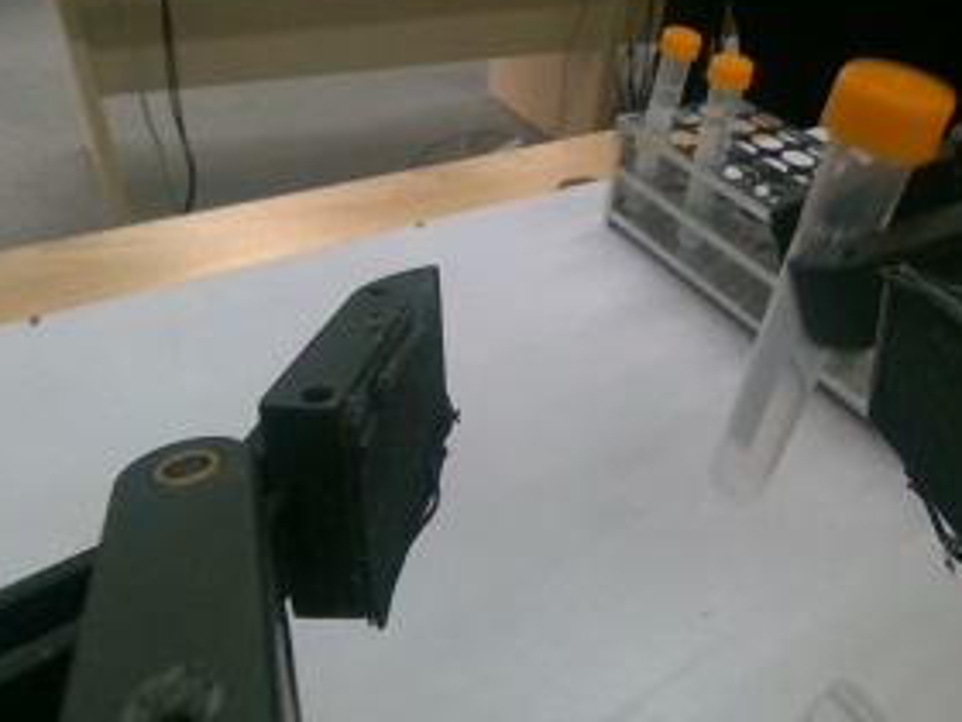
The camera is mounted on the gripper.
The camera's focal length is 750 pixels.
I'd like to know the width of the orange cap seen at (891, 104). Give it in meters. Number only.
0.020

